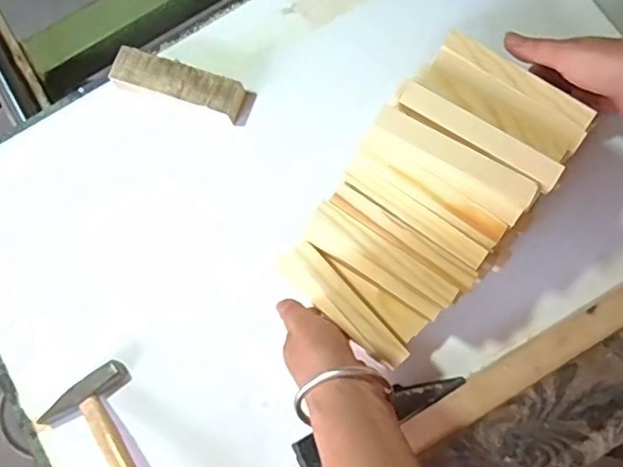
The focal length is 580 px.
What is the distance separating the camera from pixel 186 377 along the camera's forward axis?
0.60 meters

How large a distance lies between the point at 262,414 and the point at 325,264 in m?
0.17

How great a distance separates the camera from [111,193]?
670 millimetres

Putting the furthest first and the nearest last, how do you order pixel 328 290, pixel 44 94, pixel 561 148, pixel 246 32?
pixel 44 94 > pixel 246 32 > pixel 328 290 > pixel 561 148

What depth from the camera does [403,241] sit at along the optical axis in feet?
1.63

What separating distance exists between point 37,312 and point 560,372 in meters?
0.53

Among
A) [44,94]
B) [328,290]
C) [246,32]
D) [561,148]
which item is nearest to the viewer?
[561,148]

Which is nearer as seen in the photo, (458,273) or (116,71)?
(458,273)

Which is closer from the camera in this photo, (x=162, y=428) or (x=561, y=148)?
(x=561, y=148)

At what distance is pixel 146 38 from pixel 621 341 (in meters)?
0.67

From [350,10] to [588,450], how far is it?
51.4 centimetres

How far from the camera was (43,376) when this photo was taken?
598 millimetres

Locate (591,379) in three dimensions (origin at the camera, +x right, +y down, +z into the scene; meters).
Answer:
(0.250, 0.130, 0.514)

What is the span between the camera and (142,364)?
0.60 metres

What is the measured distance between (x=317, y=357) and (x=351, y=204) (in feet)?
0.50

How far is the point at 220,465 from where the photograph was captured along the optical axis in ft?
1.86

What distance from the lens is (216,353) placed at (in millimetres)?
615

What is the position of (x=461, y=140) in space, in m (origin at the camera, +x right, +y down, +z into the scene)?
(0.122, -0.075, 0.469)

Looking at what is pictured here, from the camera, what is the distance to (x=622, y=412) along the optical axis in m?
0.50

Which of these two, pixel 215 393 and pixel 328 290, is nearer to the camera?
pixel 328 290

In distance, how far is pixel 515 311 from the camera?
57.8 centimetres

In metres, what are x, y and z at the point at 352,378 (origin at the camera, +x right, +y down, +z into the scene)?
(0.028, 0.099, 0.398)

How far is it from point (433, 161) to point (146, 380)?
14.19 inches
